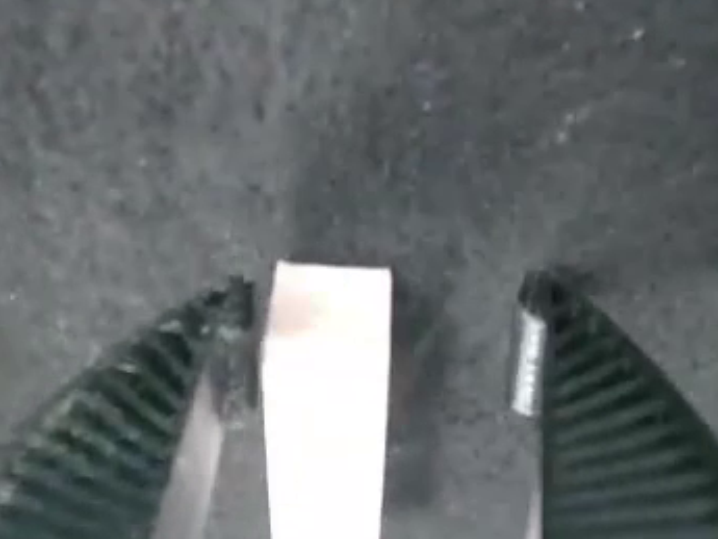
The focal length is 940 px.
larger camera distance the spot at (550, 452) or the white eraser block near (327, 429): white eraser block near (327, 429)
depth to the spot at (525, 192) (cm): 11.8
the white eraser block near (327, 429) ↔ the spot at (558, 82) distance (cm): 5.3
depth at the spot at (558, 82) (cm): 10.7
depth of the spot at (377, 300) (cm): 12.4
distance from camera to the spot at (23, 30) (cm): 10.8
